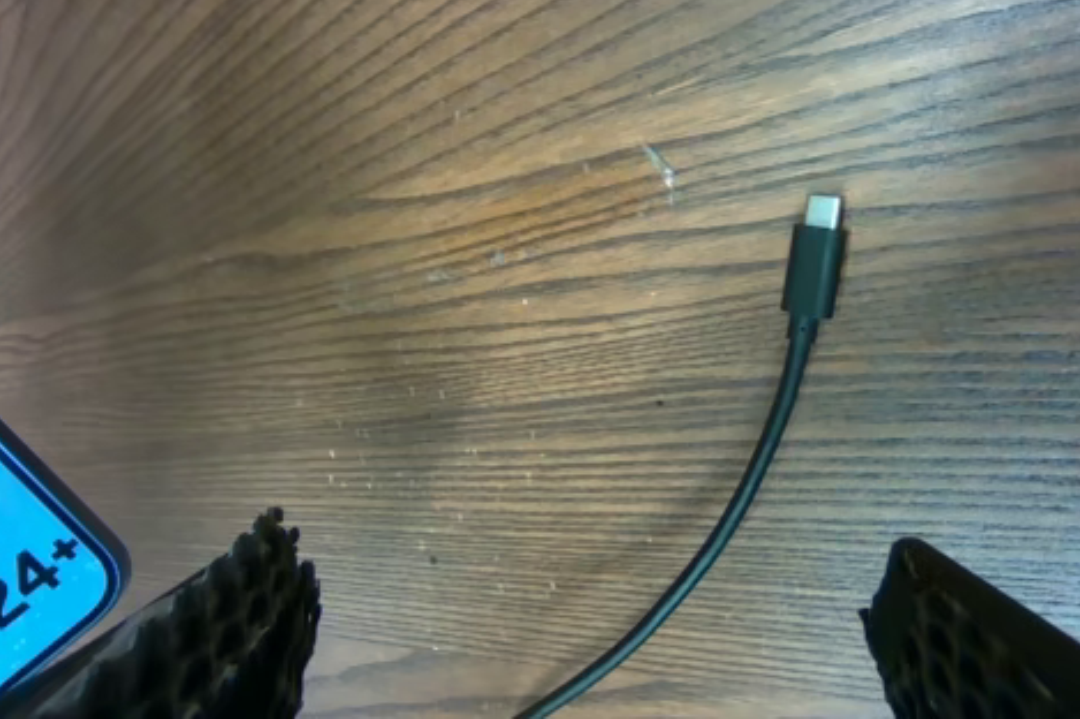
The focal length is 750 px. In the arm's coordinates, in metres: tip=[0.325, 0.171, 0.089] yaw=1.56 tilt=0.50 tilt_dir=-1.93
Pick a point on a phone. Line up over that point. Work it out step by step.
Phone: pixel (3, 565)
Where the gripper would land: (786, 367)
Offset right in the image ≈ -0.115 m
Offset up in the image ≈ -0.025 m
Image right, in the arm's axes = (cos(yaw), sin(yaw)) = (cos(1.56), sin(1.56)) = (0.011, 1.000)
Image up, in the arm's axes = (-sin(yaw), cos(yaw)) = (-1.000, 0.011)
Move = offset right * image right + offset up * image up = -0.115 * (0.011, 1.000) + (-0.025) * (-1.000, 0.011) = (0.024, -0.115) m
Goal = tip + move = (0.325, 0.171) + (0.024, -0.115) = (0.349, 0.056) m
Distance to move = sqrt(0.024^2 + (-0.115)^2) = 0.117 m
Lined up before the move (within 0.02 m)? 0.117 >= 0.02, so no
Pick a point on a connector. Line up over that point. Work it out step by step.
Connector: pixel (816, 247)
Where the gripper would land: (786, 367)
Offset right in the image ≈ 0.004 m
Offset up in the image ≈ 0.028 m
Image right, in the arm's axes = (cos(yaw), sin(yaw)) = (cos(1.56), sin(1.56)) = (0.011, 1.000)
Image up, in the arm's axes = (-sin(yaw), cos(yaw)) = (-1.000, 0.011)
Move = offset right * image right + offset up * image up = 0.004 * (0.011, 1.000) + 0.028 * (-1.000, 0.011) = (-0.028, 0.004) m
Goal = tip + move = (0.325, 0.171) + (-0.028, 0.004) = (0.297, 0.175) m
Distance to move = sqrt((-0.028)^2 + 0.004^2) = 0.028 m
Lined up before the move (within 0.02 m)? 0.028 >= 0.02, so no
